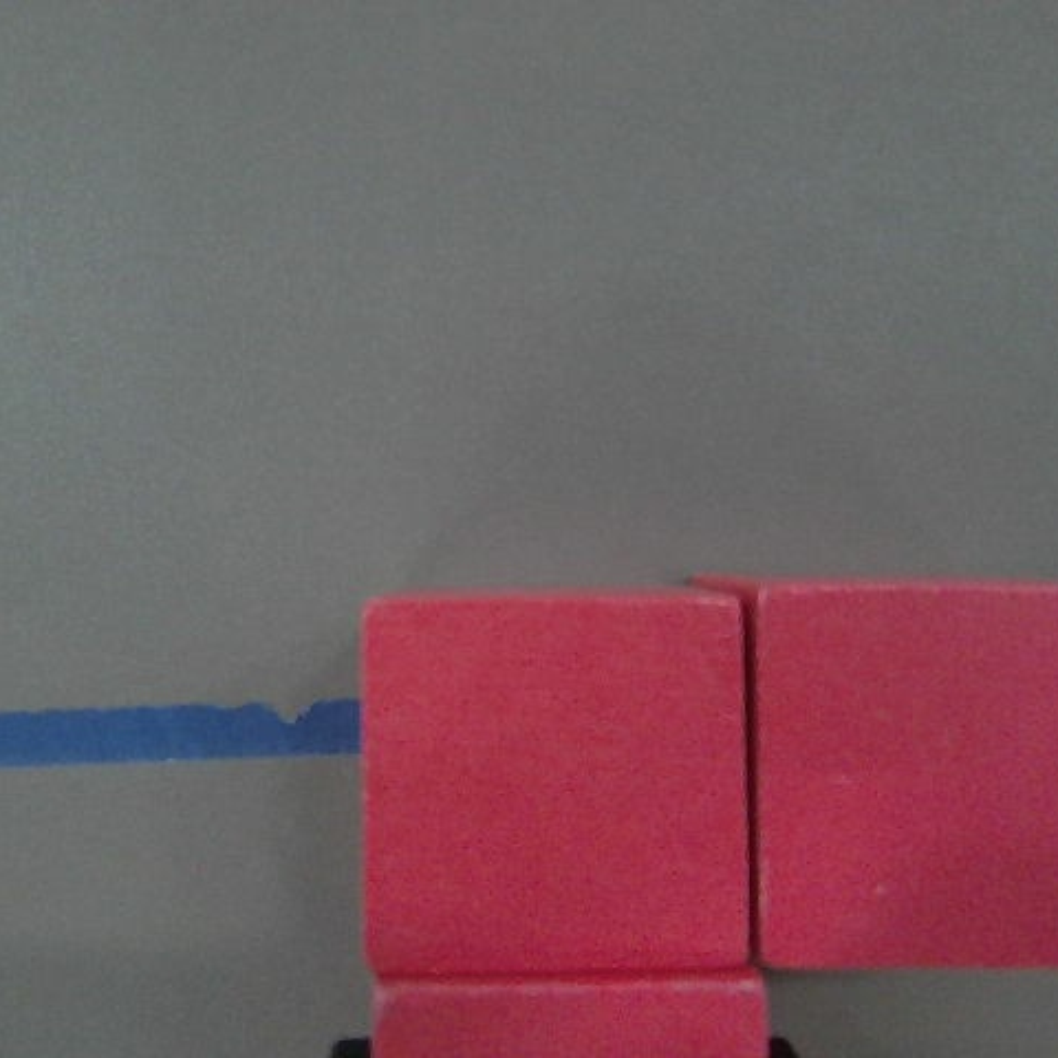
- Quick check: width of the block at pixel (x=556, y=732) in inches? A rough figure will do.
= 2
